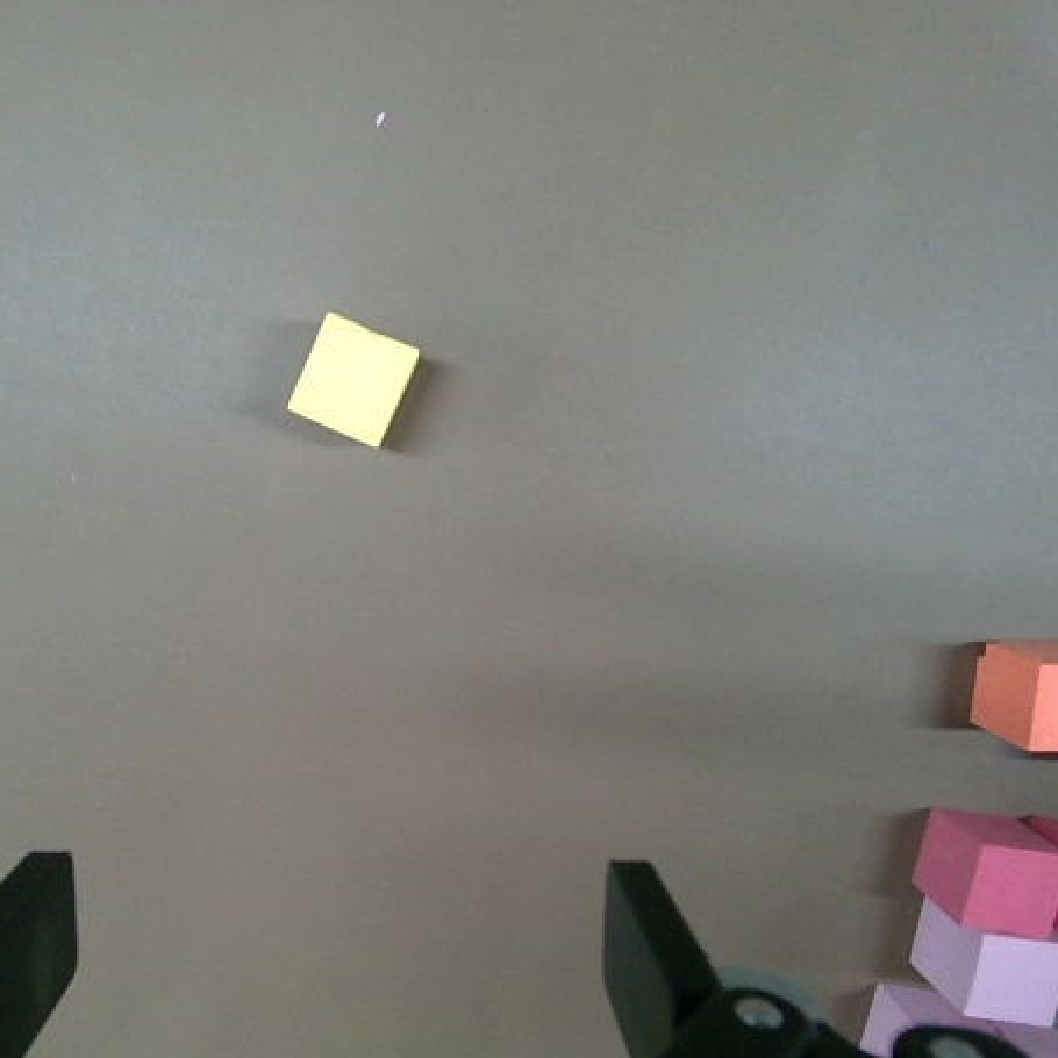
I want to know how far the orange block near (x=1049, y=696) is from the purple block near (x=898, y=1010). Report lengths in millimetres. About 256 millimetres.
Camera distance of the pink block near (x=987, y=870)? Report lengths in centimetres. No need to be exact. About 58 centimetres.
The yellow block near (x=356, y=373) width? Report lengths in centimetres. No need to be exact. About 6 centimetres.
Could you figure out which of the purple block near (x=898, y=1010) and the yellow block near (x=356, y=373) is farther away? The purple block.
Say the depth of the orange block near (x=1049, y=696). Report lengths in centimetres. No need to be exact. About 56 centimetres.
